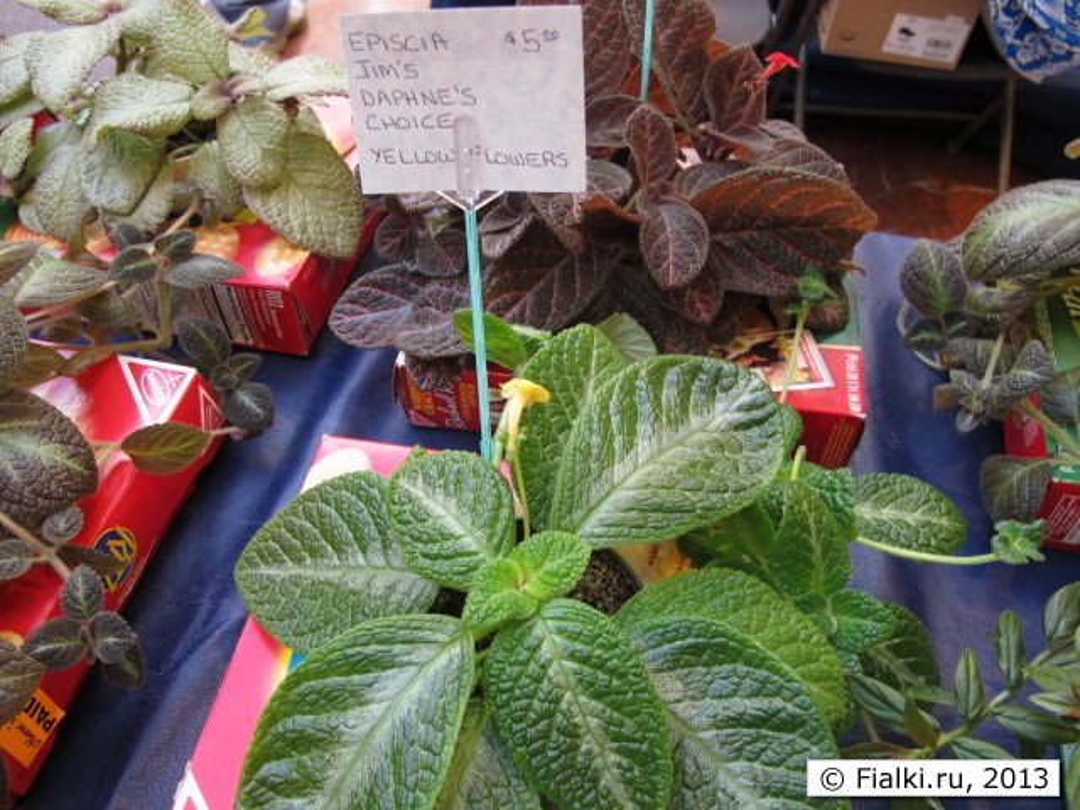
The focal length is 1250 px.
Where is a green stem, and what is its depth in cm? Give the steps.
Position in the image: (927, 554)
Edge pixels: (856, 542), (996, 561)
Size in pixels = √((996 - 856)² + (561 - 542)²) = 141 px
Actual size ≈ 6.3 cm
Depth = focal length · actual size / size in pixels = 1250 · 6.3 / 141 = 55.9 cm
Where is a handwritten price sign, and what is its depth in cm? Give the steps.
Position in the image: (473, 85)
Edge pixels: (350, 90), (583, 103)
Size in pixels = √((583 - 350)² + (103 - 90)²) = 233 px
Actual size ≈ 9.2 cm
Depth = focal length · actual size / size in pixels = 1250 · 9.2 / 233 = 49.4 cm
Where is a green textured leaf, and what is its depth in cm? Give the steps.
Position in the image: (667, 451)
Edge pixels: (550, 513), (773, 395)
Size in pixels = √((773 - 550)² + (513 - 395)²) = 252 px
Actual size ≈ 9.9 cm
Depth = focal length · actual size / size in pixels = 1250 · 9.9 / 252 = 49.1 cm
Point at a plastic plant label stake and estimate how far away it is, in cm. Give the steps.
Position in the image: (476, 294)
Edge pixels: (463, 115), (486, 459)
Size in pixels = √((486 - 463)² + (459 - 115)²) = 345 px
Actual size ≈ 14.2 cm
Depth = focal length · actual size / size in pixels = 1250 · 14.2 / 345 = 51.4 cm
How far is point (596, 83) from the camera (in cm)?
67.8
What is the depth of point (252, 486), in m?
0.733
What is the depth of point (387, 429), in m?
0.767
